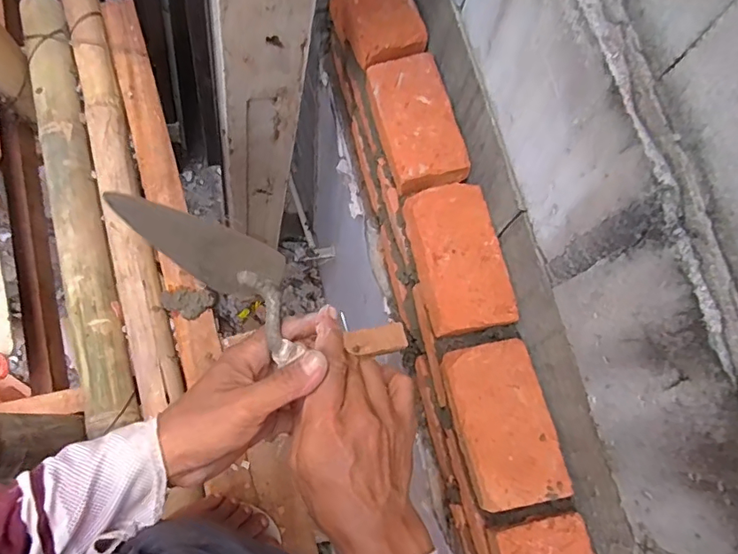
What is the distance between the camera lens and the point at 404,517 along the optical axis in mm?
320

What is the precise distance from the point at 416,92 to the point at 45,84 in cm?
56.7

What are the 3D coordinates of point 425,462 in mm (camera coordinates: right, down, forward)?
(94, 323, 867)

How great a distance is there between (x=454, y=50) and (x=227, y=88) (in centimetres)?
34.1

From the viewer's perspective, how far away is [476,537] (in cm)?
69.2

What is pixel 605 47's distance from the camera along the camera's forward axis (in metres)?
0.474

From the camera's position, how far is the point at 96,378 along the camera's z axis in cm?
61.1

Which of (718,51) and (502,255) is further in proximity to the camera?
(502,255)

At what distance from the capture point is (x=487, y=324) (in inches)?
26.87

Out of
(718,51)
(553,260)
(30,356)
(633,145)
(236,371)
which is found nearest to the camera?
(236,371)

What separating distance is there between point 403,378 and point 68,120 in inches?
26.49

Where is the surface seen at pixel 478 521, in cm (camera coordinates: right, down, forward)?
(14.3, 32.8, 67.2)

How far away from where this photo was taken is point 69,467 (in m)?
0.284

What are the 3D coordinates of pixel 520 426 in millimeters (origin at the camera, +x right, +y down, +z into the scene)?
(185, 190, 645)

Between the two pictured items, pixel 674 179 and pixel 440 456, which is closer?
pixel 674 179

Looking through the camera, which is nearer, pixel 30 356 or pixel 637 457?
pixel 637 457

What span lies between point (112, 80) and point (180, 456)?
0.688 meters

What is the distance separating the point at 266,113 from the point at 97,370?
0.511 m

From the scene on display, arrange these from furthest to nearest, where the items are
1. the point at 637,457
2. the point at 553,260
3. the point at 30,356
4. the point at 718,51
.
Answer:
the point at 30,356
the point at 553,260
the point at 637,457
the point at 718,51

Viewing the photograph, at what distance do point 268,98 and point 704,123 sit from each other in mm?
620

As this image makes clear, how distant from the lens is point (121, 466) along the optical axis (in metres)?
0.285

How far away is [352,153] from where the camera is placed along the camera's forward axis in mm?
1004

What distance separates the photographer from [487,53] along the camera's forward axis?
67.6 centimetres
